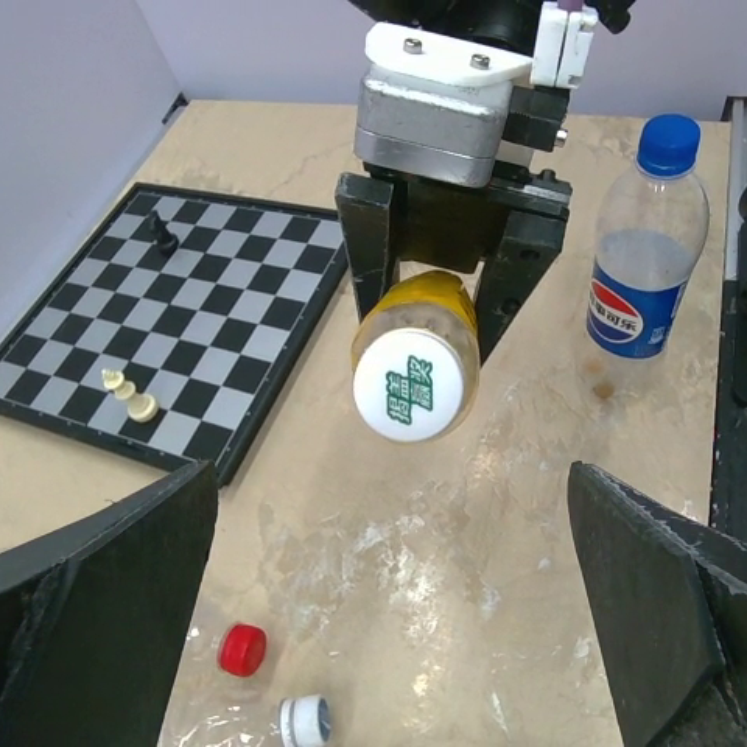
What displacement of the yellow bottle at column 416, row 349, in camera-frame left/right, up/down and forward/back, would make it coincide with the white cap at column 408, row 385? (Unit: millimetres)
Left: 2 mm, then down: 9 mm, then forward: 1 mm.
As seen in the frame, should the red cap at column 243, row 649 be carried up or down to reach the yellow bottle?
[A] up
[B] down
A
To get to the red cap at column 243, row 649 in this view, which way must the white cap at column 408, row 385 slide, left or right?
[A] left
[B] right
A
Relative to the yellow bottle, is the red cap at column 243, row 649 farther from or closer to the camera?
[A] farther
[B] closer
A
